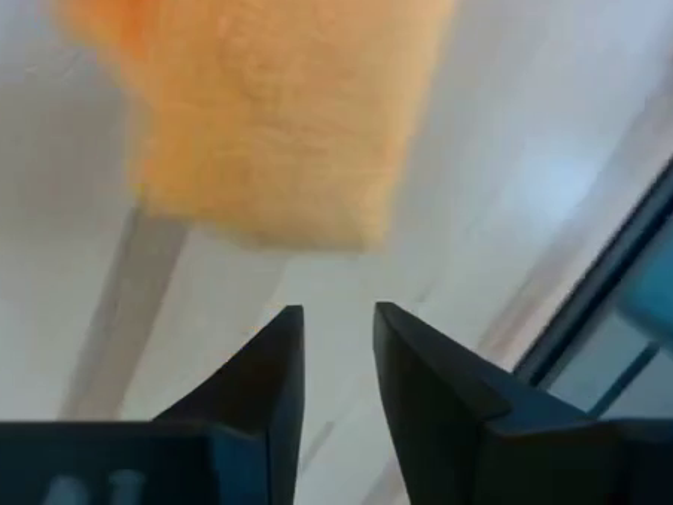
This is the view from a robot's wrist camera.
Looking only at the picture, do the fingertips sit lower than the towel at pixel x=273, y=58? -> yes
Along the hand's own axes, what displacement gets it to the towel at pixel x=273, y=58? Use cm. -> left 1.5, up 5.7, forward 2.9
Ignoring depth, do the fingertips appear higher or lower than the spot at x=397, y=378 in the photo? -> higher
